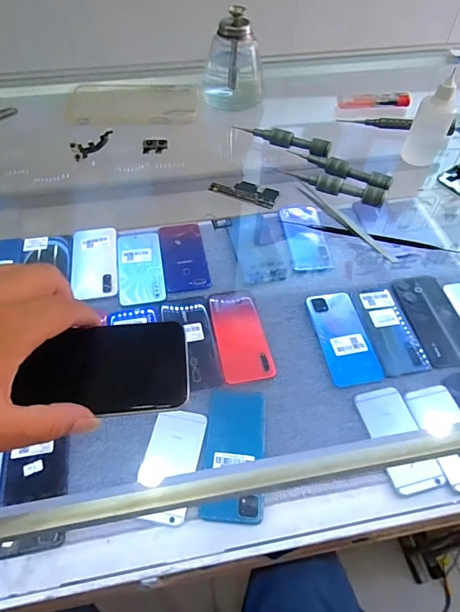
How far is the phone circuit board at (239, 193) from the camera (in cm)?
41.7
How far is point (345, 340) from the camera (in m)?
0.638
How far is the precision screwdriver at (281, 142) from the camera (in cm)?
45.8
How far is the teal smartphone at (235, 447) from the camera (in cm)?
53.3
